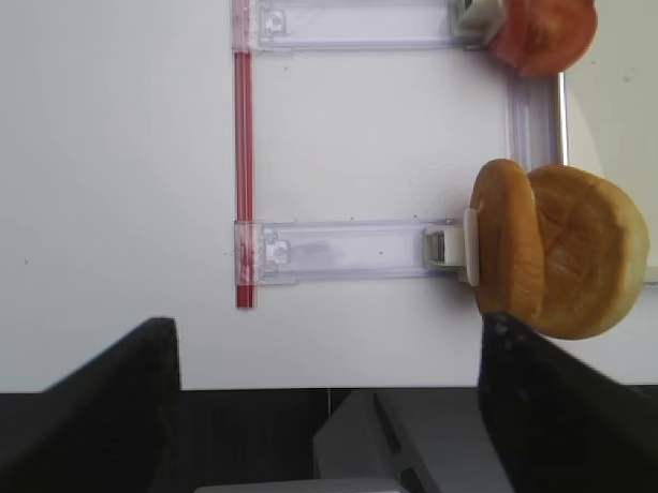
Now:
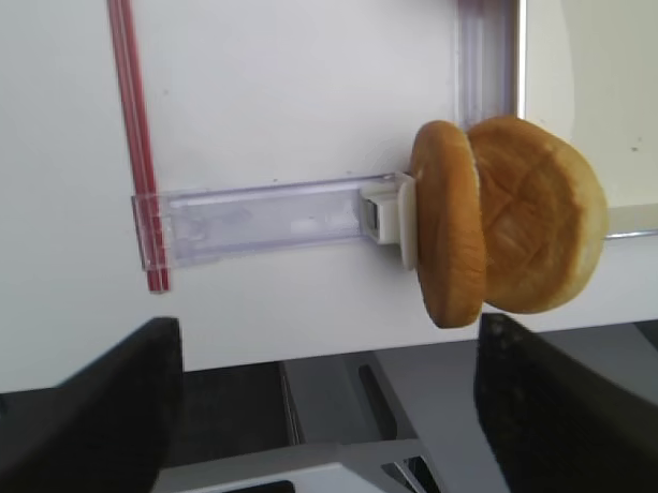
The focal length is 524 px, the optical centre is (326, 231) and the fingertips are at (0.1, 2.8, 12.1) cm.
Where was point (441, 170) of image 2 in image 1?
[502, 188]
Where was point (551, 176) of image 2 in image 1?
[595, 204]
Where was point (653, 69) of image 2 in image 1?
out of view
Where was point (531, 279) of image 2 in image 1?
[584, 301]
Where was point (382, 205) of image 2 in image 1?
[448, 231]
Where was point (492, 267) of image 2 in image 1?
[547, 296]
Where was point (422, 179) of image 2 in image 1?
[483, 209]
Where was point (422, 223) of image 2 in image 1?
[483, 249]
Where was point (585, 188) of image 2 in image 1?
[625, 211]
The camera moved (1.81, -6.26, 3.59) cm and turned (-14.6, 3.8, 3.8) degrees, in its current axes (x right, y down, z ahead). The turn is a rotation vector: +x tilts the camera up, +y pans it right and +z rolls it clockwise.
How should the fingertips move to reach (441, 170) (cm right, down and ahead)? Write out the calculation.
In image 1: (502, 188)
Lens distortion: small
Corrected for the turn = (502, 188) rotated by (14.6, -3.8, -3.8) degrees = (465, 39)
Parallax in y = 39 - 170 = -131 px
Pixels from centre = 39 - 231 = -192 px
Depth = (focal length * move down - pixels from centre * move ahead) / parallax = (524 * (-6.26) - (-192) * 3.59) / (-131) = (-3280.24 - (-689.28)) / (-131) = -2590.96 / (-131) = 19.8 cm
Right of the camera = (x - centre x) * depth / focal length = (441 - 326) * 19.8 / 524 = 4.3 cm
Down from the camera = (y - centre y) * depth / focal length = (170 - 231) * 19.8 / 524 = -2.3 cm
From the fingertips = (right, down, depth) - fingertips = (4.3, -2.3, 19.8) - (0.1, 2.8, 12.1) = (4.2, -5.1, 7.7) cm
Would the fingertips close on that exact spot? no
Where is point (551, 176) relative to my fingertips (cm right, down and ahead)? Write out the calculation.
In image 1: (595, 204)
Lens distortion: small
Corrected for the turn = (595, 204) rotated by (14.6, -3.8, -3.8) degrees = (558, 51)
Parallax in y = 51 - 176 = -125 px
Pixels from centre = 51 - 231 = -180 px
Depth = (focal length * move down - pixels from centre * move ahead) / parallax = (524 * (-6.26) - (-180) * 3.59) / (-125) = (-3280.24 - (-646.2)) / (-125) = -2634.04 / (-125) = 21.1 cm
Right of the camera = (x - centre x) * depth / focal length = (551 - 326) * 21.1 / 524 = 9.1 cm
Down from the camera = (y - centre y) * depth / focal length = (176 - 231) * 21.1 / 524 = -2.2 cm
From the fingertips = (right, down, depth) - fingertips = (9.1, -2.2, 21.1) - (0.1, 2.8, 12.1) = (9.0, -5.0, 9.0) cm
Would the fingertips close on that exact spot? no
